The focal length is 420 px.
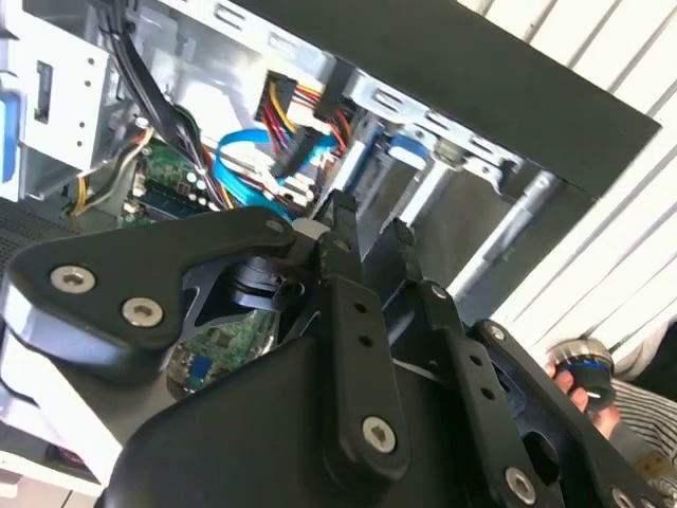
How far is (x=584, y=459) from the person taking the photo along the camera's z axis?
8.7 centimetres

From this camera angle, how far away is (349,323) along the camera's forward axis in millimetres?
87

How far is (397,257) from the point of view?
0.140 meters

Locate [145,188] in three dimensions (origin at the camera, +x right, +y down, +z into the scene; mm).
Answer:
(-164, -53, 356)

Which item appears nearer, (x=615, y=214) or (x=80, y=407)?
(x=80, y=407)

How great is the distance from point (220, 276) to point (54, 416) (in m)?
0.047

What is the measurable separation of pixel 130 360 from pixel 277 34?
13.8 cm

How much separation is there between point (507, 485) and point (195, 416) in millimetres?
51

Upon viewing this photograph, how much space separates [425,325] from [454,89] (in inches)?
3.93

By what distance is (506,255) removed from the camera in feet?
0.659

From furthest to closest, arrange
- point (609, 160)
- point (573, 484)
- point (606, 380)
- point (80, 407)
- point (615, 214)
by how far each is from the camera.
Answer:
point (606, 380)
point (615, 214)
point (609, 160)
point (573, 484)
point (80, 407)

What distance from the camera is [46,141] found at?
0.199m

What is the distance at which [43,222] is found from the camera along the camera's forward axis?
1.176 feet

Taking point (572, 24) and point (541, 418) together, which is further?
point (572, 24)

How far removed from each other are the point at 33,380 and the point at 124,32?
18.8 centimetres

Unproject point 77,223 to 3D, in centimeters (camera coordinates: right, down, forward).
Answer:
(-23.4, -2.4, 37.5)

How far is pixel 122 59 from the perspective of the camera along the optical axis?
0.681ft

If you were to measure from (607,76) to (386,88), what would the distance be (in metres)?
0.249

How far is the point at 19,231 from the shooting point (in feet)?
1.115

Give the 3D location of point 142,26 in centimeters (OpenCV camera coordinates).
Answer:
(-12.4, -14.2, 26.4)

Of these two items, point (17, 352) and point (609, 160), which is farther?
point (609, 160)

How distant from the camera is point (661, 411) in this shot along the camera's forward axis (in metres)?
0.643

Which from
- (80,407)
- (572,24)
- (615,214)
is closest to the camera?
(80,407)
